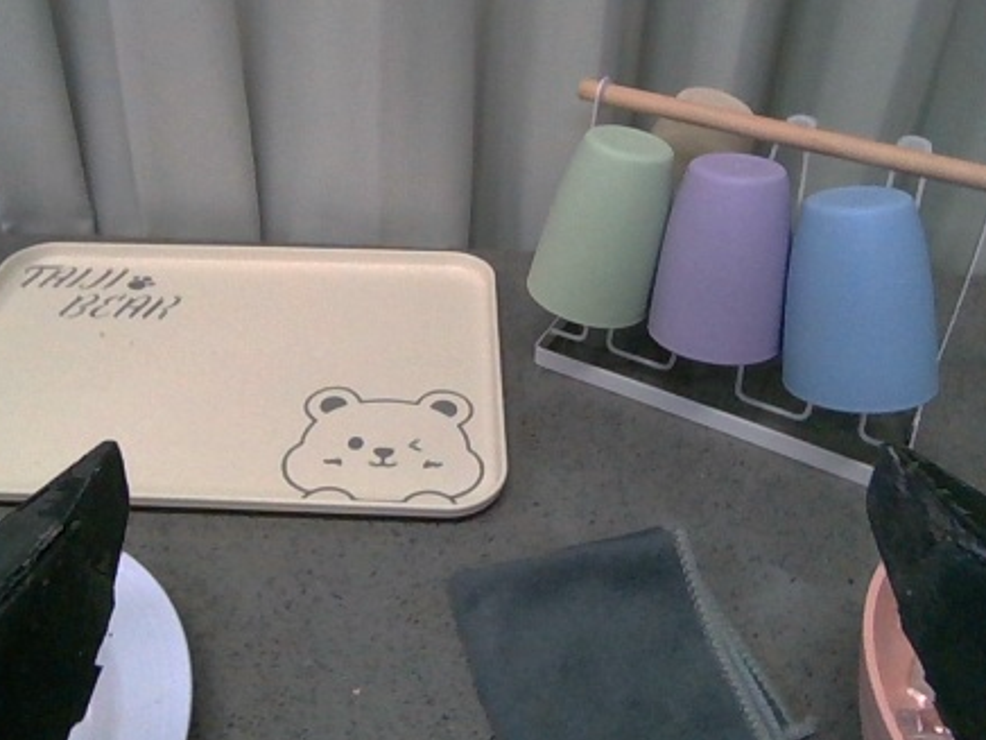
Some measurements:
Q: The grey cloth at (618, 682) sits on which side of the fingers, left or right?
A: Right for the grey cloth at (618, 682).
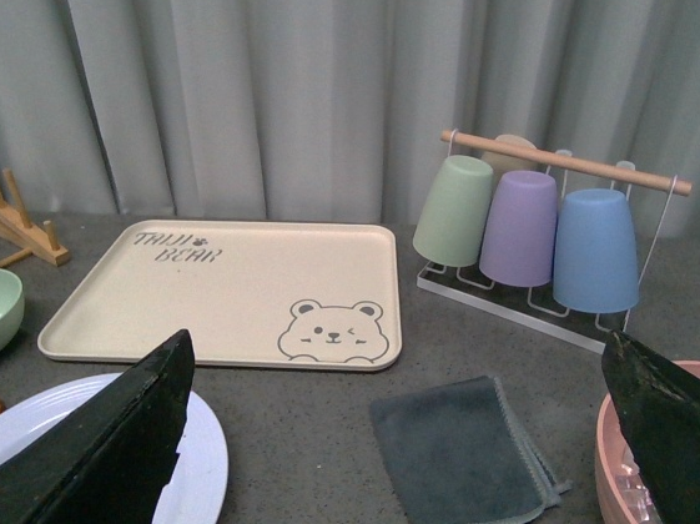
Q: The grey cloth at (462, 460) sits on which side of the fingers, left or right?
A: Right for the grey cloth at (462, 460).
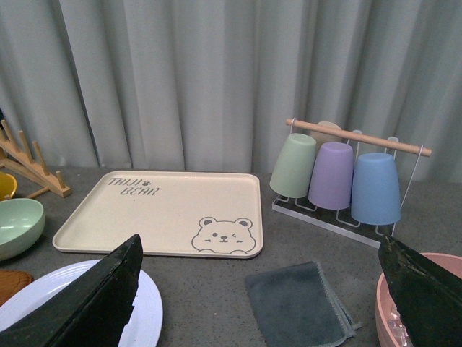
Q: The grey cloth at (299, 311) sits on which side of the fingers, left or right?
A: Right for the grey cloth at (299, 311).
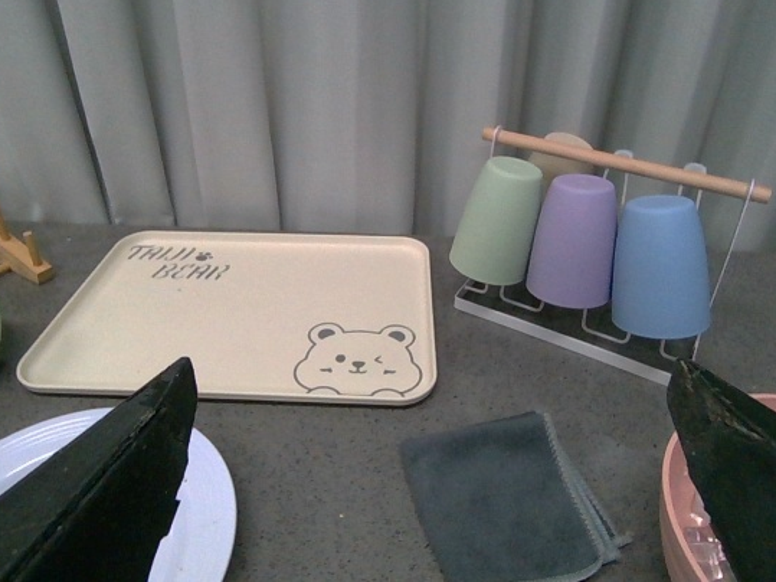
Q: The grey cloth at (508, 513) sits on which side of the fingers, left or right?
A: Right for the grey cloth at (508, 513).
